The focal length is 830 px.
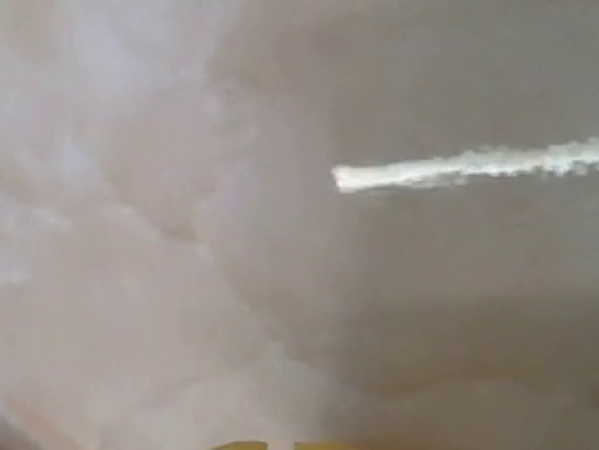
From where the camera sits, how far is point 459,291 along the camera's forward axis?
0.087m

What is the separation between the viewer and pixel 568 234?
0.078 m

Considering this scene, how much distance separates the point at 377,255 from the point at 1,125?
7.5cm

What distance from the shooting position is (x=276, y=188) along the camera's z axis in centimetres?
10.0

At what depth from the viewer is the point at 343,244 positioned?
96 mm

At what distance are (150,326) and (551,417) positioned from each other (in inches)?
2.39

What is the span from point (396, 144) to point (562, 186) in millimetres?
18

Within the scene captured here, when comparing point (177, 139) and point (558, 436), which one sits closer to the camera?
point (558, 436)

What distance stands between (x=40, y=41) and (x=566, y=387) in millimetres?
89

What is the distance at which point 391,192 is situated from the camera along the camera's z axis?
90 millimetres

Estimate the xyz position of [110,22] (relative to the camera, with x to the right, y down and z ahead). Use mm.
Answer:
(-26, -28, 113)

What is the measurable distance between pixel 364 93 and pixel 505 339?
0.096 feet

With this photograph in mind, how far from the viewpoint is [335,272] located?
0.319 feet

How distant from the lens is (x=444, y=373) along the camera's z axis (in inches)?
3.57

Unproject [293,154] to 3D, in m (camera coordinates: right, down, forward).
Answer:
(-0.001, -0.008, 0.097)

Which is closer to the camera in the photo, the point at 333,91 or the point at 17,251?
the point at 333,91

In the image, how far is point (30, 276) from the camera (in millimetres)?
140

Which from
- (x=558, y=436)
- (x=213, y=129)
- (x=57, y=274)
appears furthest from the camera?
(x=57, y=274)

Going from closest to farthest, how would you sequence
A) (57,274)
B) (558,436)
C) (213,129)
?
(558,436) < (213,129) < (57,274)

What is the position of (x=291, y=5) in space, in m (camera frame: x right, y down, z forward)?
(-0.001, -0.025, 0.092)

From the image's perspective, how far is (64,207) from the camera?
0.425 feet

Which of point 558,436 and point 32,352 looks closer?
point 558,436
